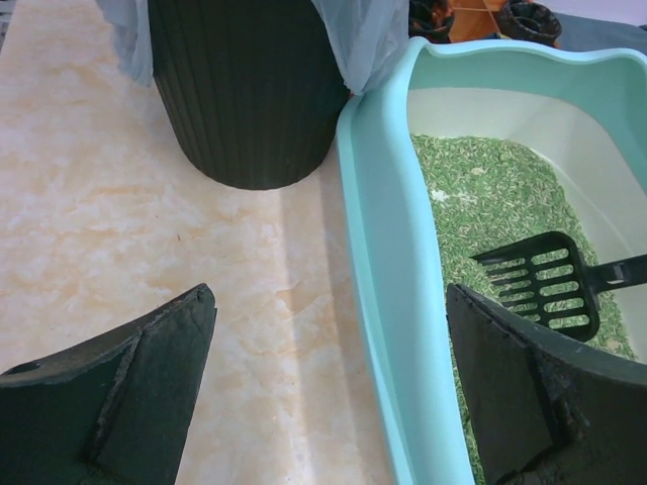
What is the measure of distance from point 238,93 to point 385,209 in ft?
0.479

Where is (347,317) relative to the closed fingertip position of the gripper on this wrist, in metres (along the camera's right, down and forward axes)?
(0.018, 0.057, 0.252)

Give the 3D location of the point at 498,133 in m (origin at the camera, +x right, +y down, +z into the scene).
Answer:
(0.216, -0.139, 0.497)

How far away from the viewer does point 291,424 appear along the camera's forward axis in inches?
13.82

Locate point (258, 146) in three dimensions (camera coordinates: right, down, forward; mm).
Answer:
(-66, -92, 373)

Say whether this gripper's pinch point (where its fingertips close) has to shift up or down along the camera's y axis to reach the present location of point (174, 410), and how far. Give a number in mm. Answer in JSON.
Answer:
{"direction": "down", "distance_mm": 29}

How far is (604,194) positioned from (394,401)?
37.0 centimetres

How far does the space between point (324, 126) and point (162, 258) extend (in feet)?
0.685

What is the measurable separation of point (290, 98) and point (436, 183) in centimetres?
22.7

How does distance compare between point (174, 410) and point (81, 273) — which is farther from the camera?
point (81, 273)

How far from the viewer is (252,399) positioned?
0.355 m

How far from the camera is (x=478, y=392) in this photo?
11.6 centimetres

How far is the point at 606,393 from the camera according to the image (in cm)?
6.2

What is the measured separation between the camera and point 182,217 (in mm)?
421

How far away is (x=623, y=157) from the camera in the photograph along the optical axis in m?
0.418

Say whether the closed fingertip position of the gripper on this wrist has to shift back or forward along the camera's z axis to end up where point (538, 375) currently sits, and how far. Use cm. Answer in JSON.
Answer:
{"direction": "back", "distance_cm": 6.7}

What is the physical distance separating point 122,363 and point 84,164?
1.380ft

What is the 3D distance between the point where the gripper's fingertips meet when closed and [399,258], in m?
0.146

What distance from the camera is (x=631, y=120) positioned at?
395 mm

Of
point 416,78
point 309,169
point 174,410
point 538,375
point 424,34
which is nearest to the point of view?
point 538,375

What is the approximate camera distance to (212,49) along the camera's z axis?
0.259 m

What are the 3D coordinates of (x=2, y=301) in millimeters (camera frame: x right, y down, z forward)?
(-294, 53, 352)

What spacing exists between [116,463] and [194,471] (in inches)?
11.33

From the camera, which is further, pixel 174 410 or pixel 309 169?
pixel 309 169

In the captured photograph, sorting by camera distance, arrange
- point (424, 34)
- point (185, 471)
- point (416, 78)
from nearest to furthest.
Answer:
point (185, 471), point (416, 78), point (424, 34)

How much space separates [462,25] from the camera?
58.0 centimetres

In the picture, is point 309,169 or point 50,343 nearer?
point 50,343
